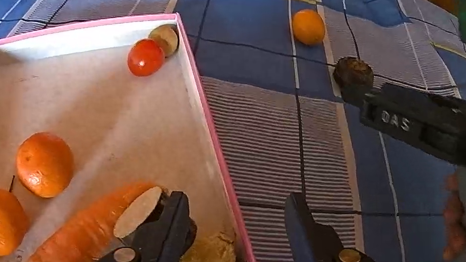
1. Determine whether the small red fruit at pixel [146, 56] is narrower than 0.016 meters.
no
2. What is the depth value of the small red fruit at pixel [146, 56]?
The small red fruit at pixel [146, 56] sits 0.217 meters from the camera.
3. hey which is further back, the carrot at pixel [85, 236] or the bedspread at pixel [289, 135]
Ranking the carrot at pixel [85, 236] and the bedspread at pixel [289, 135] by depth, the farther comes out as the bedspread.
